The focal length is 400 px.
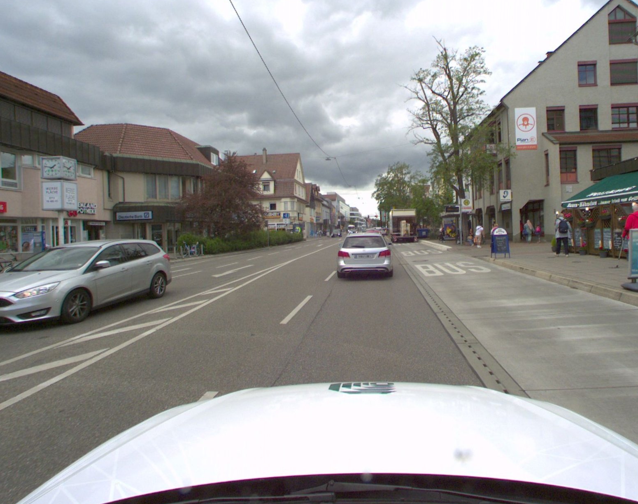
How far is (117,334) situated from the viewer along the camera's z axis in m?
6.45

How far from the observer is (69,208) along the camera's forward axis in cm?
1970

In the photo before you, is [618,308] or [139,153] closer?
[618,308]

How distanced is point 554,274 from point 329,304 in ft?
19.6

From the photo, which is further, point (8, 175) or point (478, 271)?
point (8, 175)

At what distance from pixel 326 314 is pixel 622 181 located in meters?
14.0

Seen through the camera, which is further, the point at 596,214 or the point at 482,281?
the point at 596,214

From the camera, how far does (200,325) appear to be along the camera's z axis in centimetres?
696

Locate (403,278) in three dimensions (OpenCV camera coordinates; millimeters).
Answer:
(2619, 797, 12125)

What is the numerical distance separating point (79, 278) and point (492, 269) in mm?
11368

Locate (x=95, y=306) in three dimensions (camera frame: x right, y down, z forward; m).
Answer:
(-4.21, 1.01, 8.12)

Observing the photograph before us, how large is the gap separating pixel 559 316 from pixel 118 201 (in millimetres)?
35514

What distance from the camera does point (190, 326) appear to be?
690 cm

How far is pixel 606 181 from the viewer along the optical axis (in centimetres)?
1554

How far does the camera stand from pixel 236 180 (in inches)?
1393

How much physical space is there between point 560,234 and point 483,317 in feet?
33.9

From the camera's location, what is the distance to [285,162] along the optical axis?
7040 centimetres

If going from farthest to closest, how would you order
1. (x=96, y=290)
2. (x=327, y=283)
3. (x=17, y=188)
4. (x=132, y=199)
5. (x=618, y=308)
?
1. (x=132, y=199)
2. (x=17, y=188)
3. (x=327, y=283)
4. (x=96, y=290)
5. (x=618, y=308)

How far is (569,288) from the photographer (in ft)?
27.8

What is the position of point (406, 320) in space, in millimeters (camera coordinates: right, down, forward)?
(1510, 1133, 6729)

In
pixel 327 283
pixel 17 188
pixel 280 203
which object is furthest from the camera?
pixel 280 203

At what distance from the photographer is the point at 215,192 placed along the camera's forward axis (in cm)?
3325

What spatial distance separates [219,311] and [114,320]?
5.91 feet
